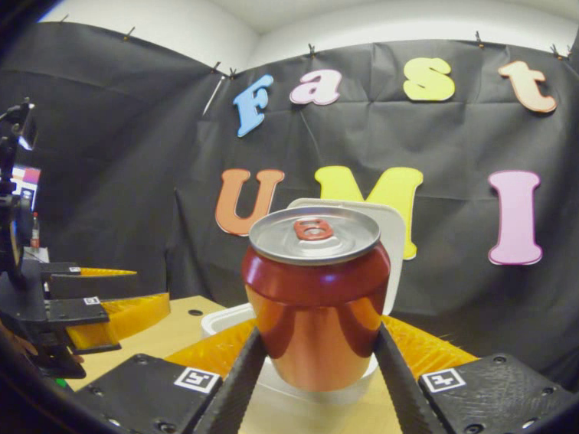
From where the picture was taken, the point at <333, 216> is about 4.4 inches away.
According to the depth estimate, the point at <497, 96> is 19.7 inches from the camera.
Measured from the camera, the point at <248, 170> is 39.4 inches away.
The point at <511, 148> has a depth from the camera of 18.7 inches.
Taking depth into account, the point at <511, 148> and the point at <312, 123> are 28.6 inches apart.
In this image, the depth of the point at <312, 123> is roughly 34.8 inches.
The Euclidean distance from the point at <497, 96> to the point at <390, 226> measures 30.0 inches.
